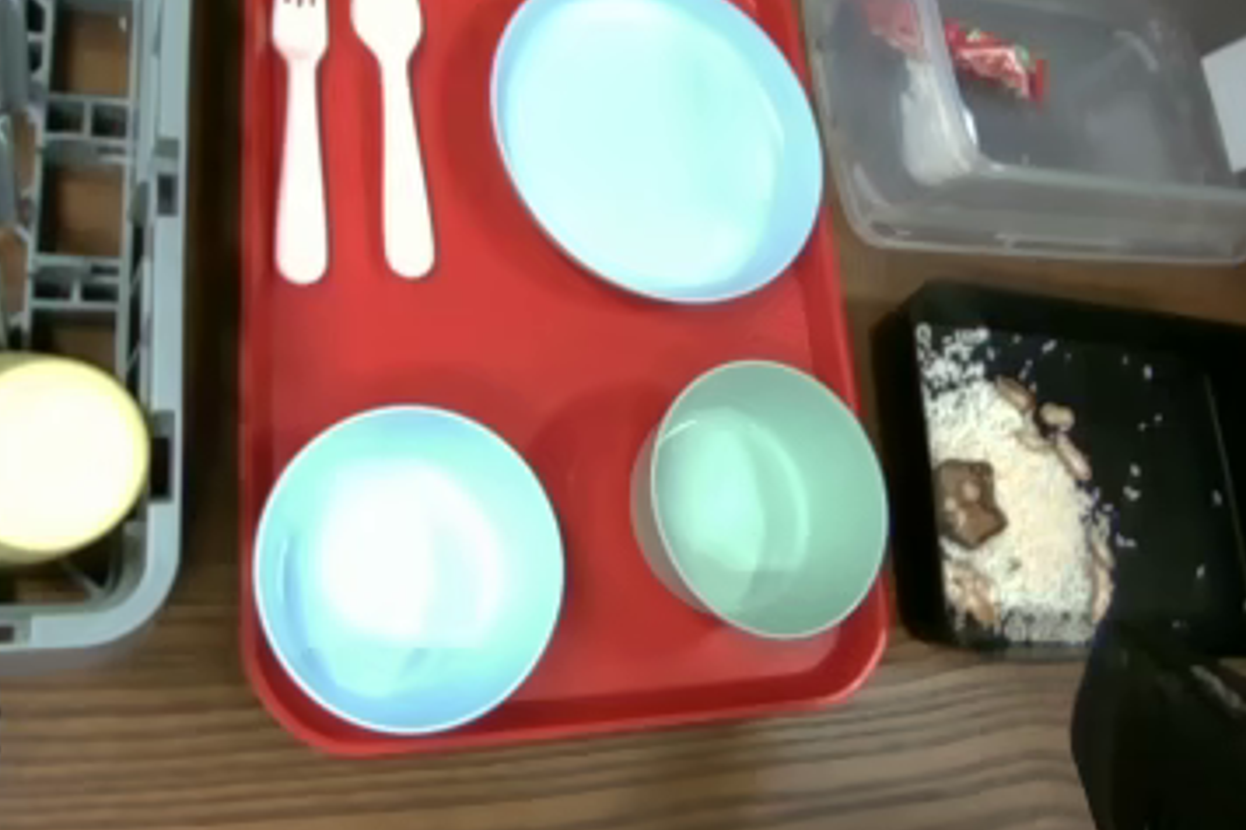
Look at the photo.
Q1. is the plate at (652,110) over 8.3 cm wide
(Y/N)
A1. Y.

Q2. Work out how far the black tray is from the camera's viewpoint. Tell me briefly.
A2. 66.0 cm, roughly.

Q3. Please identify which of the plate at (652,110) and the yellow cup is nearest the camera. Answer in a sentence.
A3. The yellow cup sits closer.

